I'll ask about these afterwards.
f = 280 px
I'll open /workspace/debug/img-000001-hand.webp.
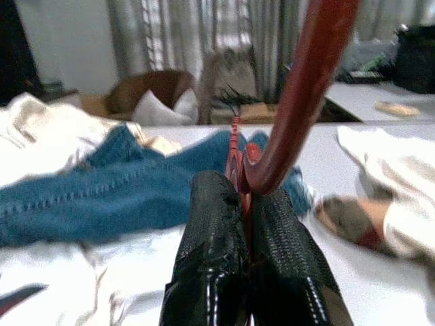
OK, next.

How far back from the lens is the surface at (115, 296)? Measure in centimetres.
Looks like 24.1 cm.
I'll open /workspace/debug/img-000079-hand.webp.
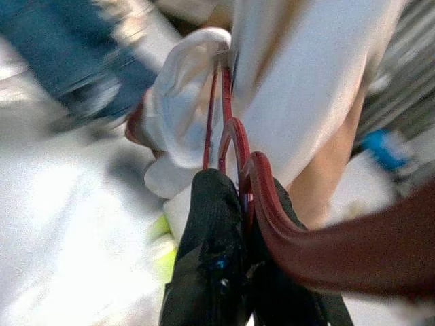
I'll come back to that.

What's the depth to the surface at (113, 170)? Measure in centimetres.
The camera is 34.8 cm from the surface at (113, 170).
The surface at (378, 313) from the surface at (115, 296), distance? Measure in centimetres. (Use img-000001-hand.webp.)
Around 23.1 cm, point to point.
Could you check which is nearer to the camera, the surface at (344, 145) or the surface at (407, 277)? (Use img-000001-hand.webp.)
Looks like the surface at (407, 277).
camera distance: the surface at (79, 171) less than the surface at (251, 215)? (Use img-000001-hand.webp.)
No.
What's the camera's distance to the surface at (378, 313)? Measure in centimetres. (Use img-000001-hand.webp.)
About 24.3 cm from the camera.
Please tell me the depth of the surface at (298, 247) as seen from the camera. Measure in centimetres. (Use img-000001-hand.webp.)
Maybe 6.0 cm.
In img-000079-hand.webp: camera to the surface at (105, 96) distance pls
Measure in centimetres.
Maybe 36.9 cm.
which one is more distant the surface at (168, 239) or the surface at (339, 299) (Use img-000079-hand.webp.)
Farther: the surface at (168, 239)
